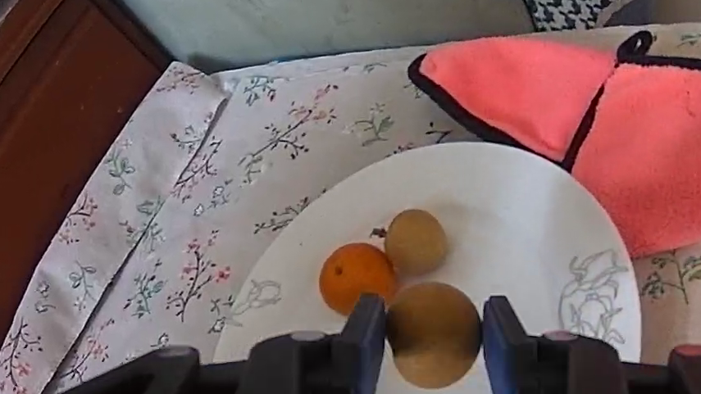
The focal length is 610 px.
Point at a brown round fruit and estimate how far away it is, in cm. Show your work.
Location: (417, 242)
Endpoints: (397, 214), (433, 270)
Size in pixels = sqrt((433 - 397)**2 + (270 - 214)**2) = 67 px
Actual size ~ 2.8 cm
Depth = focal length * actual size / size in pixels = 610 * 2.8 / 67 = 25.5 cm
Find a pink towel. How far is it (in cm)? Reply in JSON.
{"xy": [685, 149], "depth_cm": 21.2}
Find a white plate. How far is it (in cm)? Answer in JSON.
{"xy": [530, 237], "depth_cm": 24.6}
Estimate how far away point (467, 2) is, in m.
0.36
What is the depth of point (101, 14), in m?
0.45
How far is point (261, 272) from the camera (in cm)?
30.7
